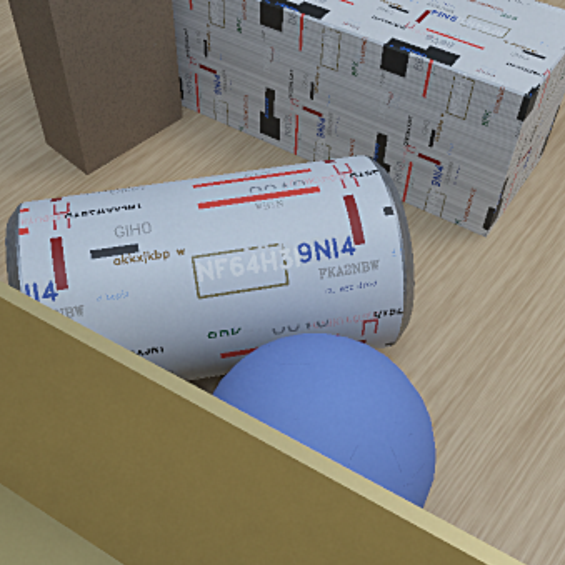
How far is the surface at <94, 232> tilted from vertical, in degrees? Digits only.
83
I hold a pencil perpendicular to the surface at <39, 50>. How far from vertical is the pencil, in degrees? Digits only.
90
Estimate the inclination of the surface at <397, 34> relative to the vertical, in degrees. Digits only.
90
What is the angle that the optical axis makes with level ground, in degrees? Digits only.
49
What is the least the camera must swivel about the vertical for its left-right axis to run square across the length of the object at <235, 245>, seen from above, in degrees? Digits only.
76
